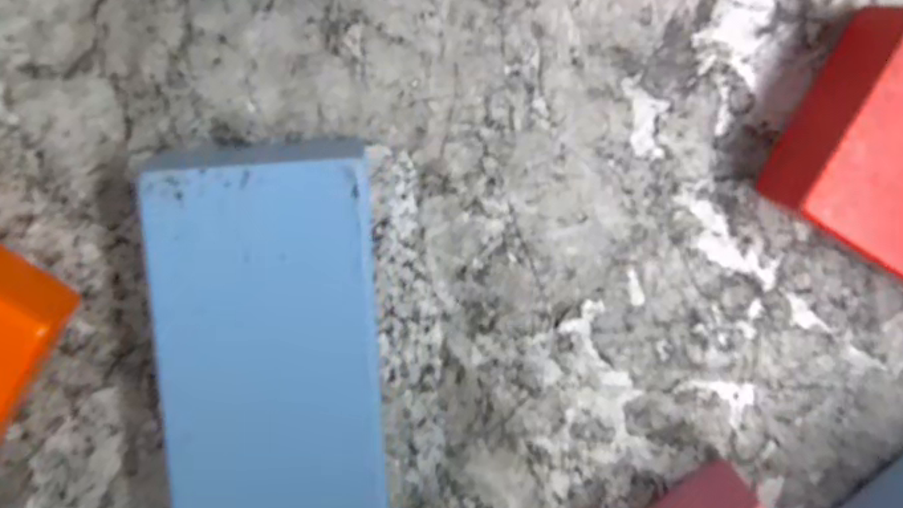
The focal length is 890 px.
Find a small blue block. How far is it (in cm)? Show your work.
Pixel: (260, 215)
Endpoints: (160, 397), (380, 381)
Apparent size = sqrt((380 - 160)^2 + (397 - 381)^2) = 221 px
Real size: about 2.7 cm
Distance from the camera = focal length * real size / apparent size = 890 * 2.7 / 221 = 10.9 cm
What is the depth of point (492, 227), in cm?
12.5
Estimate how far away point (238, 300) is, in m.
0.108
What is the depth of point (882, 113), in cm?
11.2
